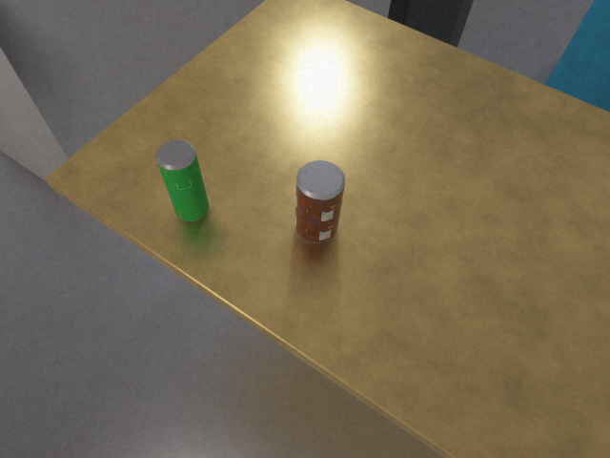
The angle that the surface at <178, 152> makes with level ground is 0°.
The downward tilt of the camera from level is 58°.
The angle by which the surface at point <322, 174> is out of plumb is 90°.
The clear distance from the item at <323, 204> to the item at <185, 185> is 138 mm.
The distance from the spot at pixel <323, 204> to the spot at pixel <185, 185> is 194 mm.
